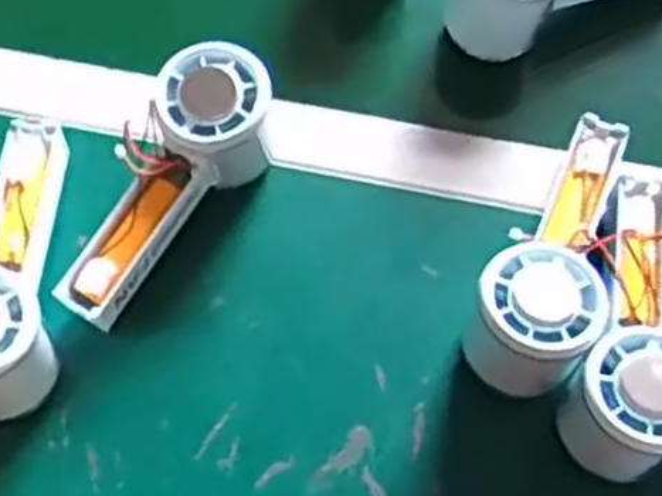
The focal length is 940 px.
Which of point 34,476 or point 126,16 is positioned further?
point 126,16

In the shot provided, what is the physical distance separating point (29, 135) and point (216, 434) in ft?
0.608

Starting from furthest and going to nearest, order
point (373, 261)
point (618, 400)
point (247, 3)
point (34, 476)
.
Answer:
1. point (247, 3)
2. point (373, 261)
3. point (34, 476)
4. point (618, 400)

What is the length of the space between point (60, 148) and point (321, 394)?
7.40 inches

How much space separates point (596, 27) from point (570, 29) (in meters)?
0.018

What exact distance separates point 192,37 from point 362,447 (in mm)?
306

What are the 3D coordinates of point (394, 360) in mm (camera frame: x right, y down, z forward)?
(32, 57, 473)

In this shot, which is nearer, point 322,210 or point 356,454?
point 356,454

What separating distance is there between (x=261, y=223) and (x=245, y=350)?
0.072 m

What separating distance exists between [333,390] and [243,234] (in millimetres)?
98

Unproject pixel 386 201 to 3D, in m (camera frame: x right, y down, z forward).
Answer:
(0.030, -0.025, 0.520)

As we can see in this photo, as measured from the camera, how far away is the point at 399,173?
531 mm

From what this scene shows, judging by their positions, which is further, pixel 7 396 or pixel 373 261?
pixel 373 261

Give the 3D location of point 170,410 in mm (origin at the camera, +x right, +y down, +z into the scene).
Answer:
(-79, 80, 460)

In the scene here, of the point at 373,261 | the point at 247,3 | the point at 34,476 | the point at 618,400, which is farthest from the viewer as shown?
the point at 247,3

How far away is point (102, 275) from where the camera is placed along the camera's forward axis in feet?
1.509

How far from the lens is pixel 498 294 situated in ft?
1.404

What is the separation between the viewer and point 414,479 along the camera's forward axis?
1.485 ft

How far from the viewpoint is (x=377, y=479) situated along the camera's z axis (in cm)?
45.0

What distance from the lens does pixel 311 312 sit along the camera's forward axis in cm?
48.3

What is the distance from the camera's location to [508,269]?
0.436m

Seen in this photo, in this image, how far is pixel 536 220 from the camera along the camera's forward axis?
0.491 metres

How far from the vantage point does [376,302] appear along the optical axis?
0.489 metres
